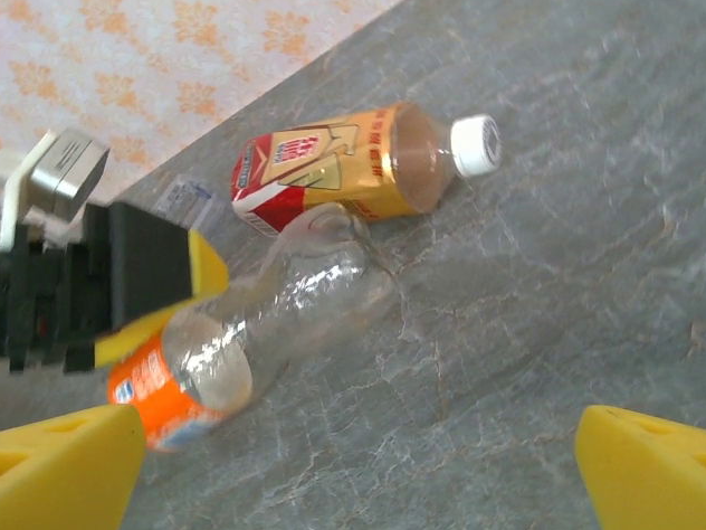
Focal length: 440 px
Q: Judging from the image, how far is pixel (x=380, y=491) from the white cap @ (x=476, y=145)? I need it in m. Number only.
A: 0.175
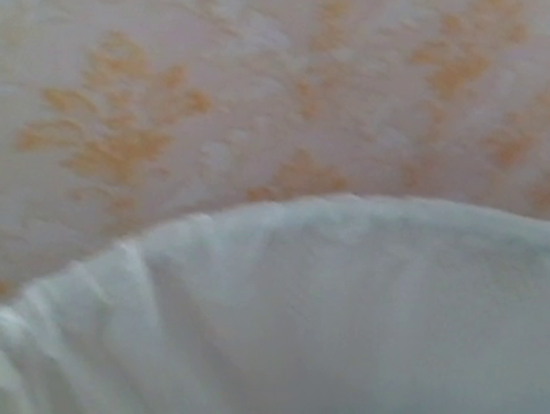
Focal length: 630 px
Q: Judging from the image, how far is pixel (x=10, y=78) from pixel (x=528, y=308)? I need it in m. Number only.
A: 0.160
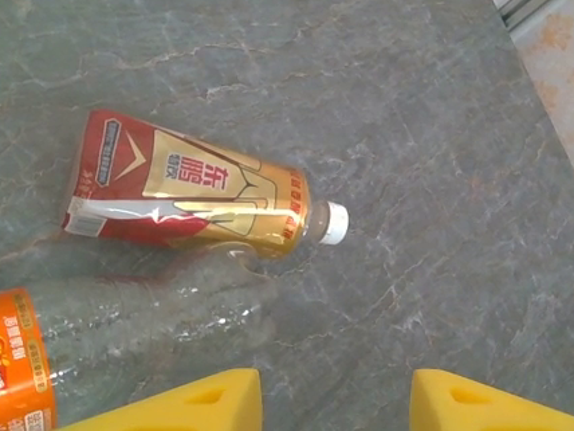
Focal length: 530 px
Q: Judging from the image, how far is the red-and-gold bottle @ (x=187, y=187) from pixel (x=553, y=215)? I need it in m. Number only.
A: 0.455
